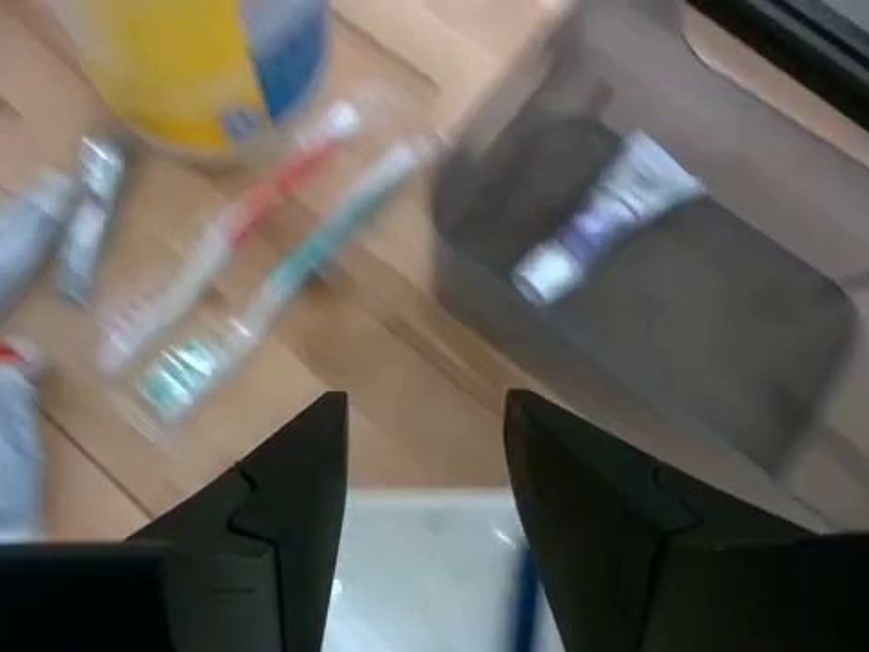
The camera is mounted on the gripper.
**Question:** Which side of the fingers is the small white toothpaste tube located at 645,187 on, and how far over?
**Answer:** To line the gripper up with the small white toothpaste tube located at 645,187, it needs to move 10.7 cm to the right.

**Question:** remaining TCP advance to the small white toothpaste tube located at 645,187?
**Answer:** For the fingertips to be even with the small white toothpaste tube located at 645,187, the arm must advance 17.1 cm.

